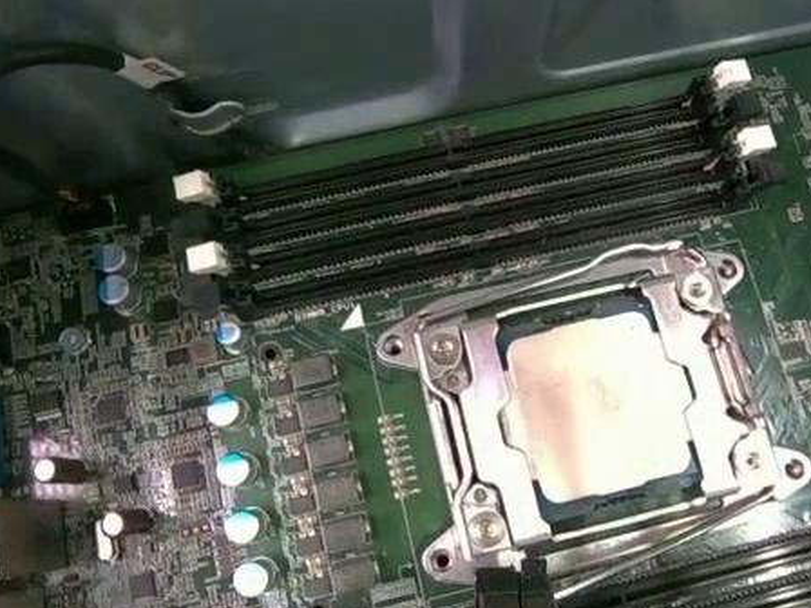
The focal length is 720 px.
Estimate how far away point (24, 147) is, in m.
0.17
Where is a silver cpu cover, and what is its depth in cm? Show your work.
Pixel: (565, 408)
Edges: (438, 453), (746, 367)
Span in the image = √((746 - 438)² + (453 - 367)²) = 320 px
Physical span ≈ 8.3 cm
Distance from the camera = focal length × physical span / span in the image = 720 × 8.3 / 320 = 18.7 cm
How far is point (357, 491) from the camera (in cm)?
17.8
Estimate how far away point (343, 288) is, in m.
0.19
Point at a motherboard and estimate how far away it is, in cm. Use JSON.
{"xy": [315, 384], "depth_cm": 18.4}
